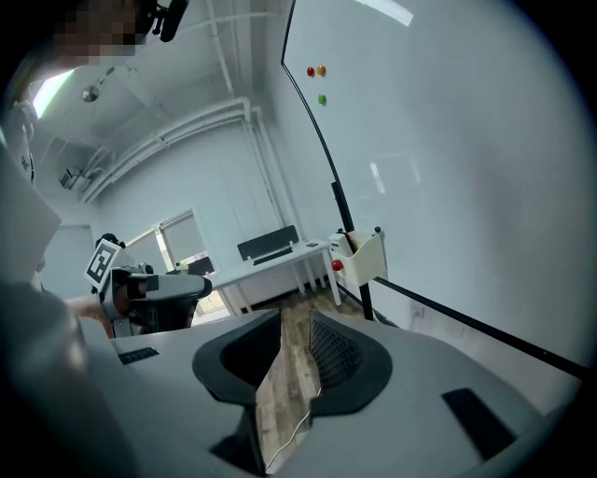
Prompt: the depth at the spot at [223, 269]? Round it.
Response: That's 6 feet.

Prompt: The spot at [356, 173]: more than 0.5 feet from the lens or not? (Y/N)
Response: Y

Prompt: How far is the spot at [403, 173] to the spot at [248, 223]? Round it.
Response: That's roughly 6 feet.

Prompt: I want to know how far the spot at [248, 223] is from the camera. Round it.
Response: 6 feet from the camera.

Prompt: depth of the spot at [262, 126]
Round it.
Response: Roughly 6 feet from the viewpoint.

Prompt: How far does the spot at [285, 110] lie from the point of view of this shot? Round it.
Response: About 5 feet from the camera.

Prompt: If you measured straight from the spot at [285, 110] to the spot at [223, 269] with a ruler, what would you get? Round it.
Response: Around 7 feet.

